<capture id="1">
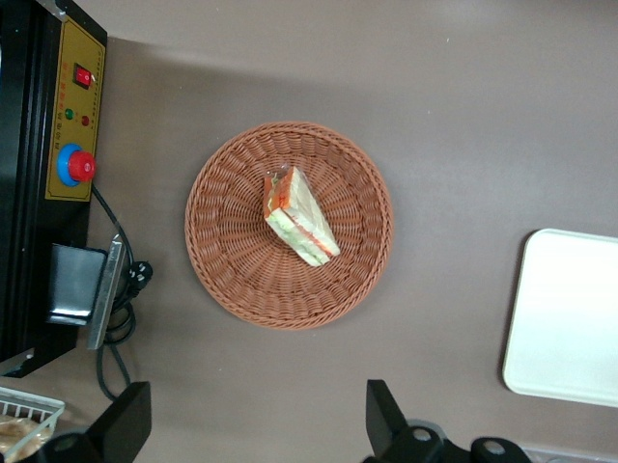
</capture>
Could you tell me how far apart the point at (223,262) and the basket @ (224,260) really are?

about 0.3 cm

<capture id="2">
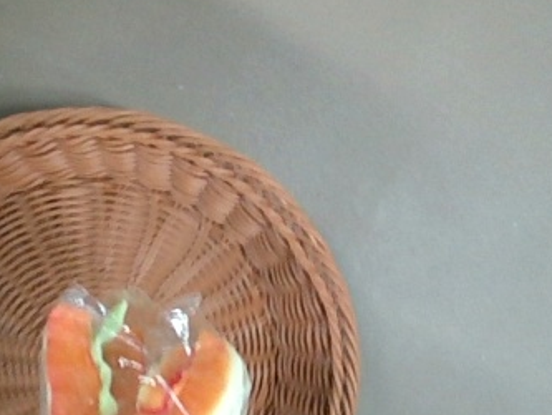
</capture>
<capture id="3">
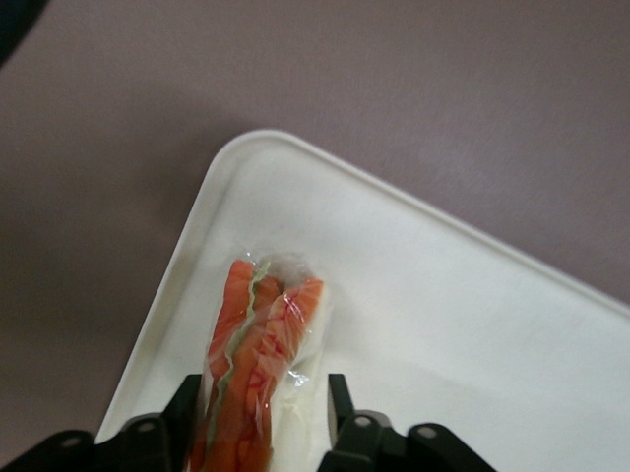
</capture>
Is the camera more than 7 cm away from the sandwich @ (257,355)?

yes

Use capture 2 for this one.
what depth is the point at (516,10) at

about 41.0 cm

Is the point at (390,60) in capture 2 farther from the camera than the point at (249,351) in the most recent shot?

yes

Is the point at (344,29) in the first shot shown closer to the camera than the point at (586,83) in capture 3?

no

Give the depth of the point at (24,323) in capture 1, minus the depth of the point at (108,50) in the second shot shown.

8.6 cm

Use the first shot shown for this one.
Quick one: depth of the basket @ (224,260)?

about 56.3 cm

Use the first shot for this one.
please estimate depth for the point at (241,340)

about 58.7 cm

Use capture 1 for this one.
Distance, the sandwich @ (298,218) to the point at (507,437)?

about 49.7 cm

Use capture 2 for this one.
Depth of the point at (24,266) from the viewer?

about 35.1 cm

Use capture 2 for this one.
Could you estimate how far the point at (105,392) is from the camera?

about 14.8 cm

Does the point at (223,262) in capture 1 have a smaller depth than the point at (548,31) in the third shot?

no

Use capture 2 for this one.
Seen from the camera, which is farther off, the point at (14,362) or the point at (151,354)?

the point at (14,362)

